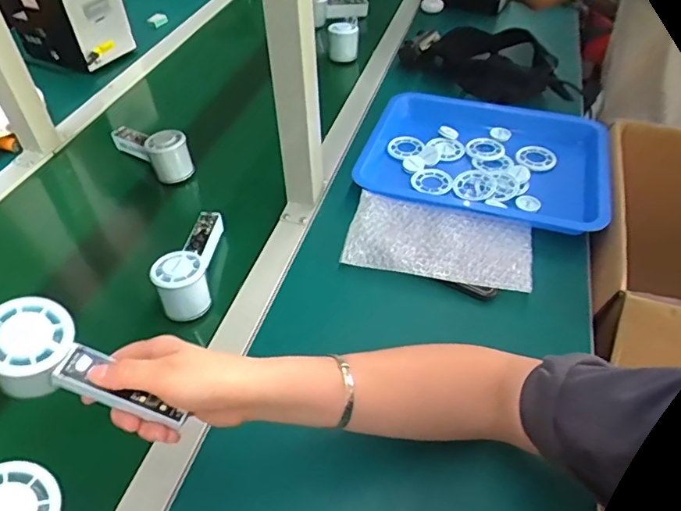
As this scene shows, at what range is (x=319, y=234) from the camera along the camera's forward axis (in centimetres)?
65.8

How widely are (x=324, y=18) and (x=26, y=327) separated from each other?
974 millimetres

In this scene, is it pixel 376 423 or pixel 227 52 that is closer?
pixel 376 423

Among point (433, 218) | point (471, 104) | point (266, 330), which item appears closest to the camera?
point (433, 218)

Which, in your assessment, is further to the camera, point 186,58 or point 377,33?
point 186,58

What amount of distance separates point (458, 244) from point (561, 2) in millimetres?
798

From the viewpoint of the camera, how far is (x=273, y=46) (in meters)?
0.56

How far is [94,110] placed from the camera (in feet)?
3.06

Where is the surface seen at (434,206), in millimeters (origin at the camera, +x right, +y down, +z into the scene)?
(125, -65, 691)

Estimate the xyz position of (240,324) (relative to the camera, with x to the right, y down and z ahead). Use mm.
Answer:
(-141, 97, 733)

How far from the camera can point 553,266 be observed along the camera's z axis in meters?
0.64

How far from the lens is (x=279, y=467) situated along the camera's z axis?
1.454 feet

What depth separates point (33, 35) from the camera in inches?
38.56

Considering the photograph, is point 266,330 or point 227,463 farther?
point 266,330

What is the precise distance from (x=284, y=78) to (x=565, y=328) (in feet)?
1.40

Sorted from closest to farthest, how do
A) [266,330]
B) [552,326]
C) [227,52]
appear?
[552,326] → [266,330] → [227,52]

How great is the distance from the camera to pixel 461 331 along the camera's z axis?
0.66 m

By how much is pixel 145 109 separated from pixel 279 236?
56.9 centimetres

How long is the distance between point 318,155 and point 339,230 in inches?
3.83

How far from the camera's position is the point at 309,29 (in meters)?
0.55

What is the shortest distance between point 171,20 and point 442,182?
79.8 centimetres

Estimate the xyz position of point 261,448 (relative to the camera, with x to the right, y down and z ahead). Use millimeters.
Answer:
(-68, 165, 448)

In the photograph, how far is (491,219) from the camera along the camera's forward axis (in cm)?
67.2
